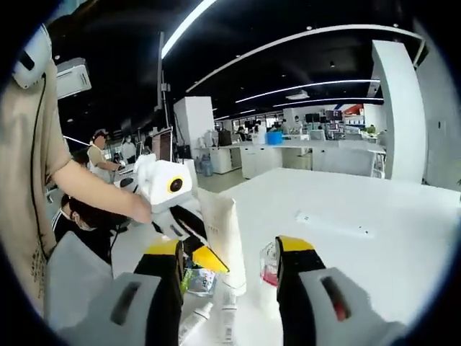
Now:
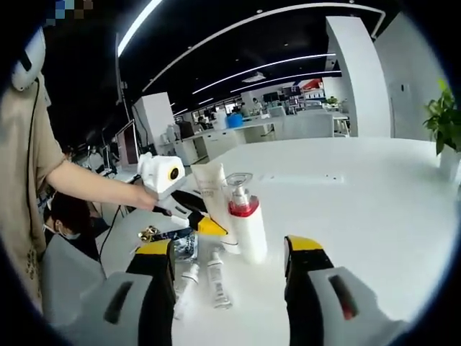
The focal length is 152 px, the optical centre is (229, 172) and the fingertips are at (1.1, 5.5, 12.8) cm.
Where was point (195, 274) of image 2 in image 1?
[208, 312]
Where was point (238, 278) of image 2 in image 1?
[250, 326]
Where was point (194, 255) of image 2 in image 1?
[210, 292]
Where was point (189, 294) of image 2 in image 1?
[198, 331]
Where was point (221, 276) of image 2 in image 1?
[233, 322]
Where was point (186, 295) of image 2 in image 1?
[194, 331]
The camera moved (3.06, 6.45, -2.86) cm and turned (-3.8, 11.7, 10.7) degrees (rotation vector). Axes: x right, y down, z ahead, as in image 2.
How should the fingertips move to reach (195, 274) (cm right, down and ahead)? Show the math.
Match in image 1: (208, 312)
Lens distortion: too large to triangulate
Depth ≈ 21.8 cm
Right of the camera ≈ -5.9 cm
Down from the camera ≈ 18.0 cm
Offset = (right, down, depth) − fingertips = (-5.9, 18.0, 21.8) − (1.1, 5.5, 12.8) = (-7.0, 12.5, 9.0) cm
Between the fingers? no
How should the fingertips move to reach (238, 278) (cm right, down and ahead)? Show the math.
Match in image 1: (250, 326)
Lens distortion: too large to triangulate
Depth ≈ 21.3 cm
Right of the camera ≈ 1.5 cm
Down from the camera ≈ 18.2 cm
Offset = (right, down, depth) − fingertips = (1.5, 18.2, 21.3) − (1.1, 5.5, 12.8) = (0.4, 12.7, 8.5) cm
Between the fingers? no
